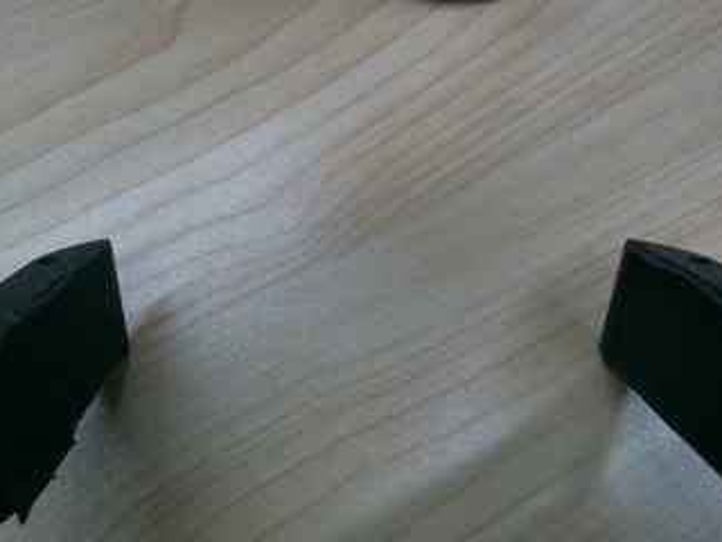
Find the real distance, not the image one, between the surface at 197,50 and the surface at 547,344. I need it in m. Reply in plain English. That's roughly 0.111 metres.
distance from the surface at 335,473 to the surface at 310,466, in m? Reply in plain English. approx 0.005 metres
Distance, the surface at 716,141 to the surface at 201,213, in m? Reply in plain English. Estimated: 0.126 metres.
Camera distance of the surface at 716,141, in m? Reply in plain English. Maybe 0.126 metres.
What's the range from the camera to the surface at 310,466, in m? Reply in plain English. Looks like 0.092 metres.
